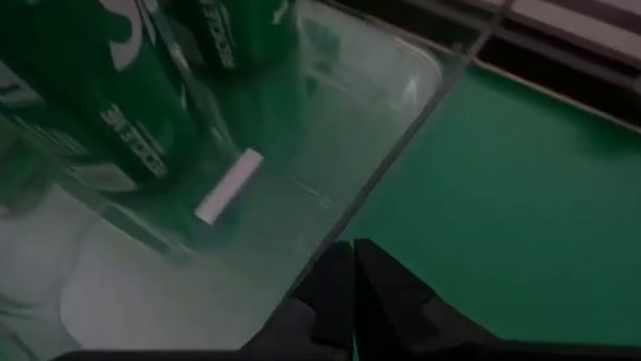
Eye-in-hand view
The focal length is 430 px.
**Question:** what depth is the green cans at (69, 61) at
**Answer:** Approx. 0.117 meters.

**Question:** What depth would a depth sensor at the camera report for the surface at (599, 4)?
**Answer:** Approx. 0.227 meters.

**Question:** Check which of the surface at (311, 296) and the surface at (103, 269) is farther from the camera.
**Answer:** The surface at (103, 269).

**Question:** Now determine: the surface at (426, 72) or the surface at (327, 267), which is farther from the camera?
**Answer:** The surface at (426, 72).

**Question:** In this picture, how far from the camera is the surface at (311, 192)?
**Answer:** Approx. 0.204 meters.

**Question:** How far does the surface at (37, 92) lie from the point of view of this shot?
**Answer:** Approx. 0.118 meters.

